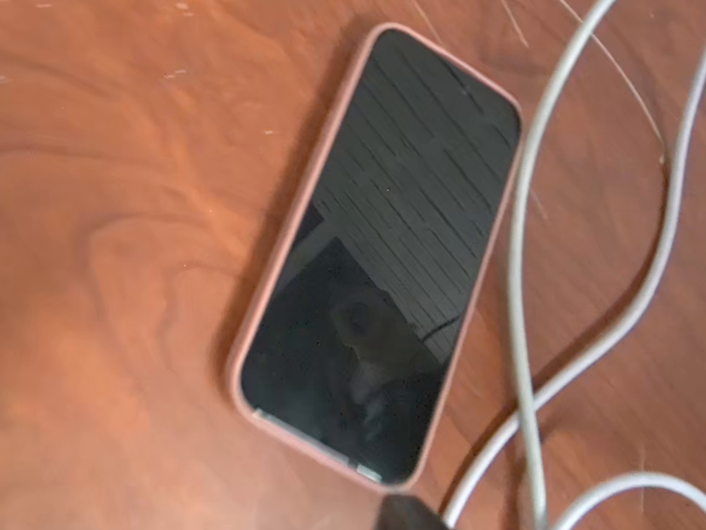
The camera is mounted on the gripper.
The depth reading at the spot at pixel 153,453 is 18.1 cm.
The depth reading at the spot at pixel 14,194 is 16.2 cm.
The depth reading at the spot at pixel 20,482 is 15.9 cm.
